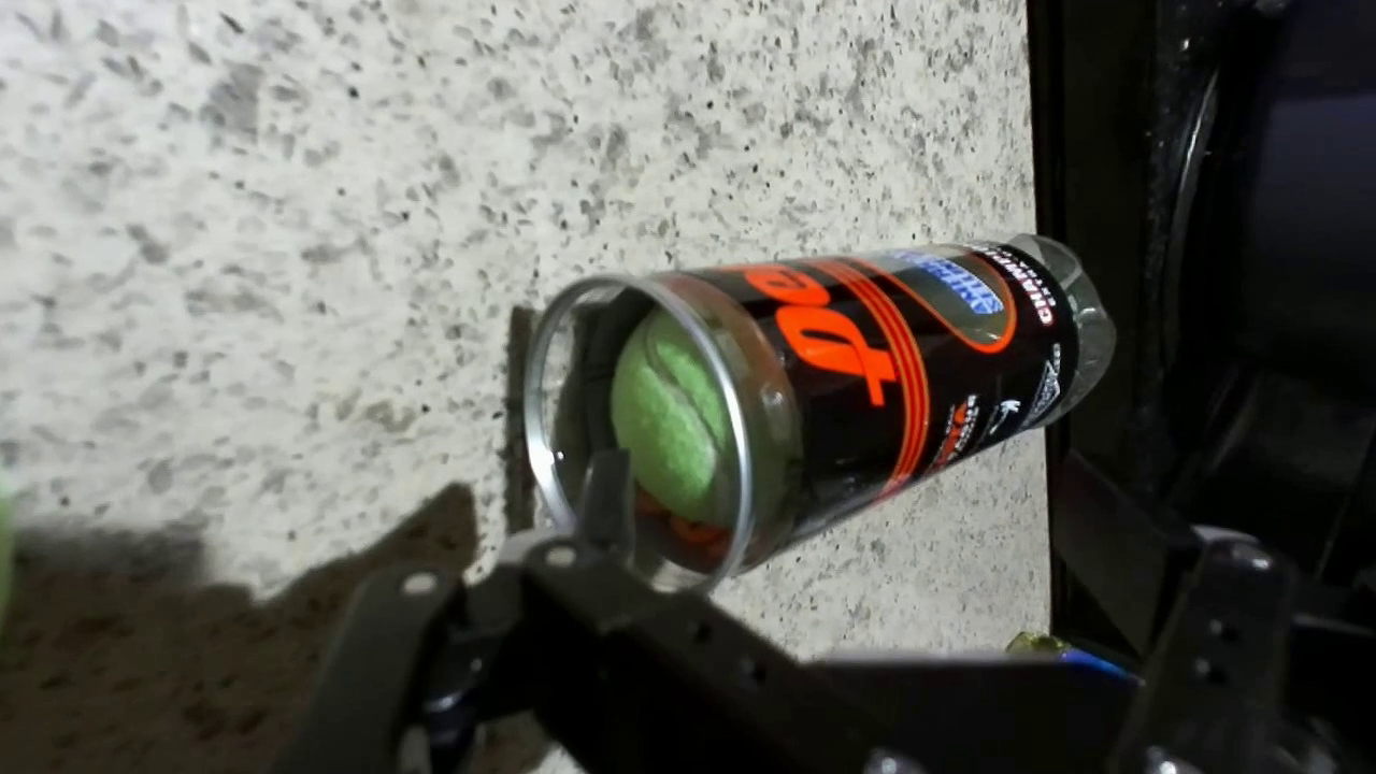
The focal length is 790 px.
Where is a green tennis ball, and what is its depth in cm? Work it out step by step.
Location: (671, 420)
Endpoints: (640, 321), (701, 522)
Apparent span = sqrt((701 - 640)^2 + (522 - 321)^2) = 210 px
Real span: about 4.9 cm
Depth = focal length * real span / apparent span = 790 * 4.9 / 210 = 18.4 cm
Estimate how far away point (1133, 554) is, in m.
0.132
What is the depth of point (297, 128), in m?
0.155
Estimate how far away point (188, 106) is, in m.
0.142
